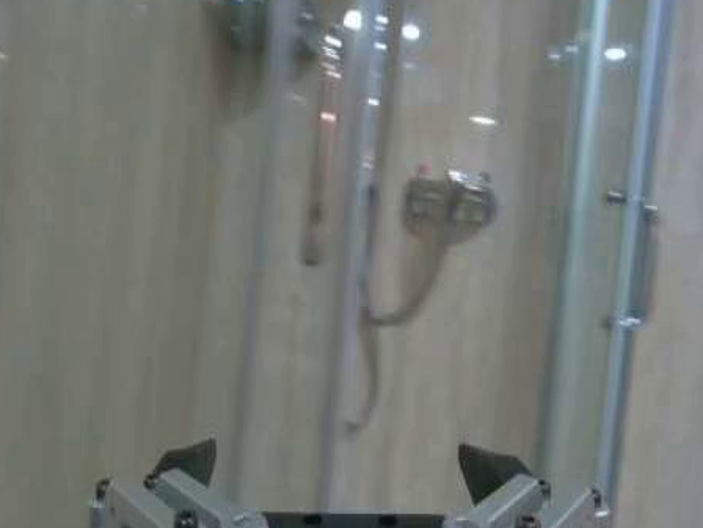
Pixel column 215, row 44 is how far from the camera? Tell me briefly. About 1.20 m from the camera.
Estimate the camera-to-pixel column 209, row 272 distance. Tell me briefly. Around 1.27 m.
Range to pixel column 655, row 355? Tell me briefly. Pixel column 655, row 355 sits about 1.20 m away.
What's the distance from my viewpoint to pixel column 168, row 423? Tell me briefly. Looks like 1.13 m.
